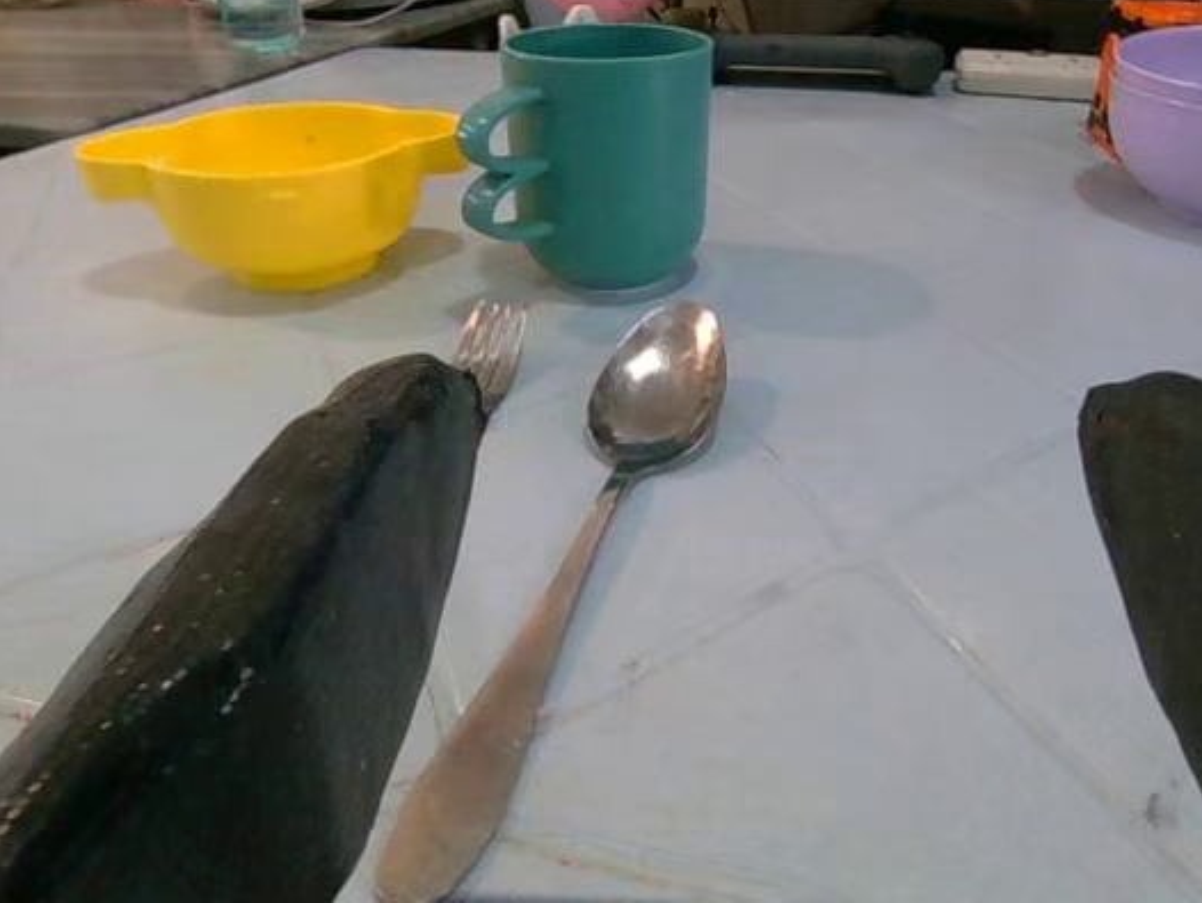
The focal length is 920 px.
<question>What gripper opening do I need for the yellow bowl?
a: 11.7 cm b: 6.5 cm c: 38.0 cm d: 21.1 cm</question>
<answer>a: 11.7 cm</answer>
<question>Could you check which is nearer to the camera, the spoon or the yellow bowl?
a: the spoon b: the yellow bowl</question>
<answer>a: the spoon</answer>
